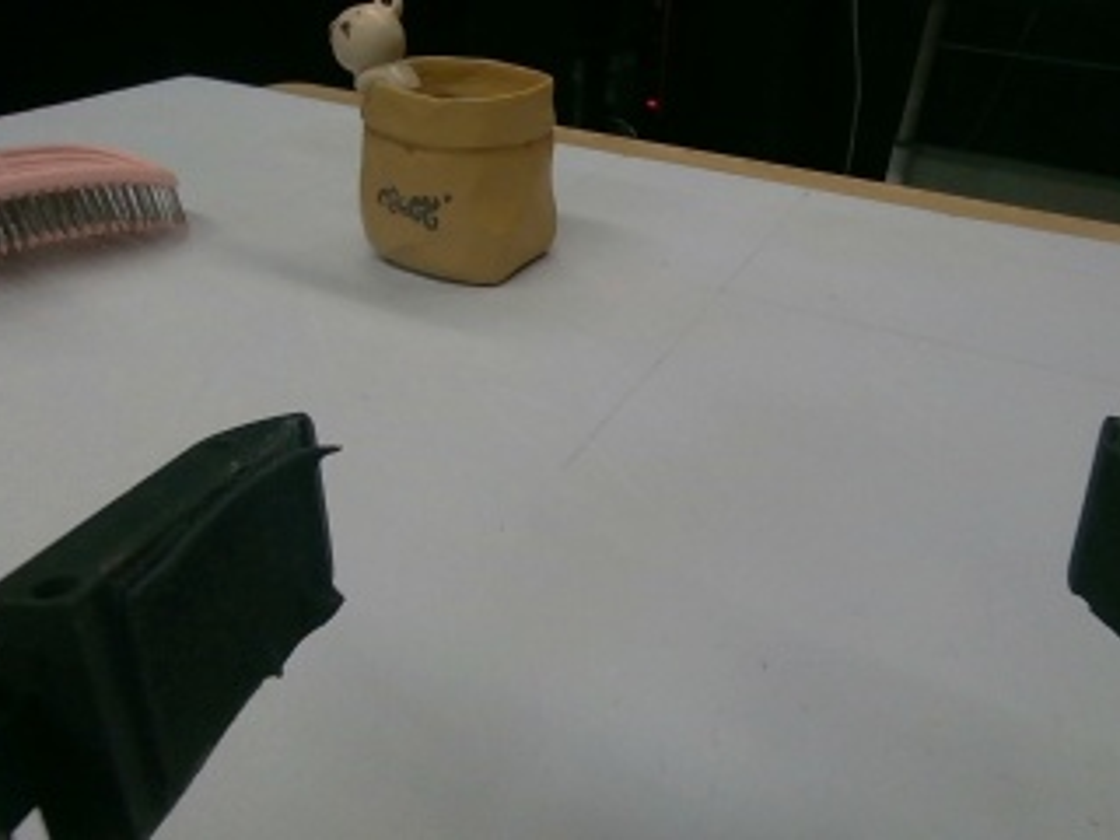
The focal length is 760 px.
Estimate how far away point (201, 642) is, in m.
0.066
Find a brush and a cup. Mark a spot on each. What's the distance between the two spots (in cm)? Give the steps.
Brush: at (15, 201), depth ~ 32.1 cm
Cup: at (456, 166), depth ~ 29.4 cm
Gap in the image plane ~ 19.5 cm
Depth gap = 32.1 - 29.4 = 2.7 cm
Straight-line distance = sqrt(gap in the image plane**2 + depth gap**2) = sqrt(19.5**2 + 2.7**2) = 19.7 cm
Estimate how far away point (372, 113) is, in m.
0.298
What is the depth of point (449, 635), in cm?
17.8
